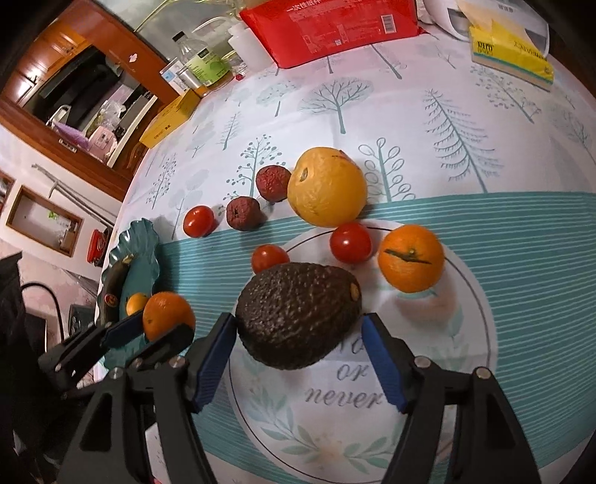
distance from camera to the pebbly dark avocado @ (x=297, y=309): 10.1 centimeters
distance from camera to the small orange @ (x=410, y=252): 10.7 centimeters
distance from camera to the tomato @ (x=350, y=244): 13.6 centimeters
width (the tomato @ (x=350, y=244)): 2.6 centimeters
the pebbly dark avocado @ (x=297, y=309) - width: 6.4 centimeters
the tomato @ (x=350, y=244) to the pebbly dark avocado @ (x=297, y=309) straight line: 5.7 centimeters
